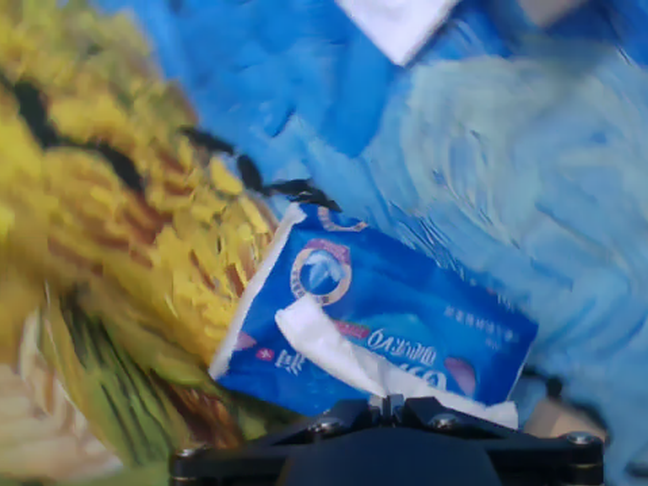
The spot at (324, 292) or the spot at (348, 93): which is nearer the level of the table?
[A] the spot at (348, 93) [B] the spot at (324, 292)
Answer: [A] the spot at (348, 93)
